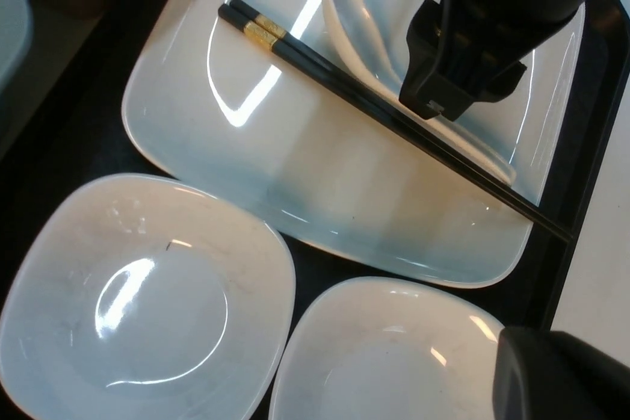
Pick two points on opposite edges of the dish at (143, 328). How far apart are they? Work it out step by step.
Real size ≈ 12.4 cm
Opposite edges: (19, 271), (276, 365)
Size in pixels = √((276 − 19)² + (365 − 271)²) = 274 px
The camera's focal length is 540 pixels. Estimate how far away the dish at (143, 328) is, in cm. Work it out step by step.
Depth = focal length × real size ÷ size in pixels = 540 × 12.4 ÷ 274 = 24.4 cm
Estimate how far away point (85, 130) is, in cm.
29.0
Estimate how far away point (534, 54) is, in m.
0.347
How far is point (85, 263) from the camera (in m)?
0.266
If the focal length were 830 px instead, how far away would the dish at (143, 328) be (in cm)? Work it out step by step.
Depth = focal length × real size ÷ size in pixels = 830 × 12.4 ÷ 274 = 37.6 cm
